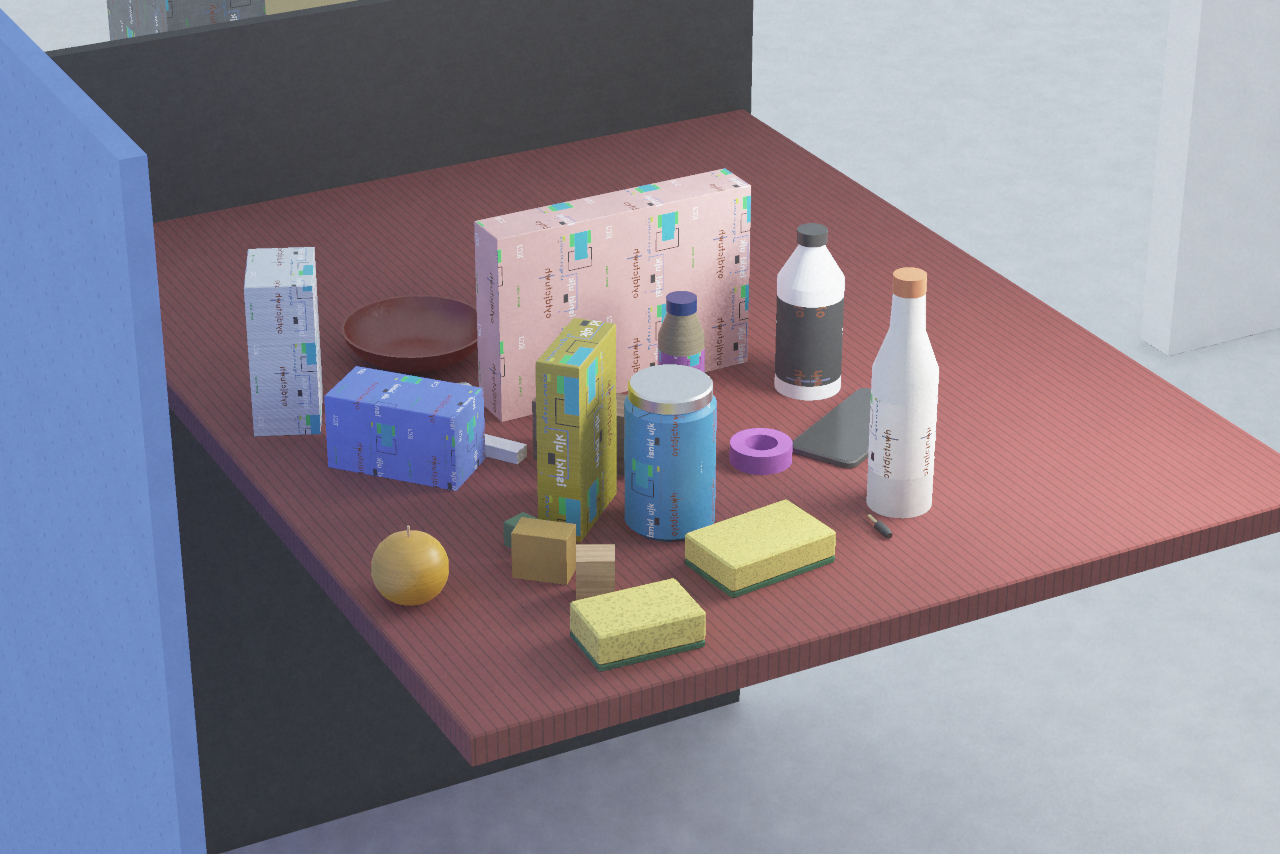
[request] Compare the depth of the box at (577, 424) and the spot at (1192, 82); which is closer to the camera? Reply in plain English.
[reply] Looking at the box at (577, 424) and the spot at (1192, 82), the camera sits closer to the box at (577, 424).
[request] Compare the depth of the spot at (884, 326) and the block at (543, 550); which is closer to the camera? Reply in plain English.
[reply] Looking at the spot at (884, 326) and the block at (543, 550), the camera sits closer to the block at (543, 550).
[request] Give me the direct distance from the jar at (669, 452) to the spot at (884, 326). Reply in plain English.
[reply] A straight line from the jar at (669, 452) to the spot at (884, 326) would be 1.7 feet long.
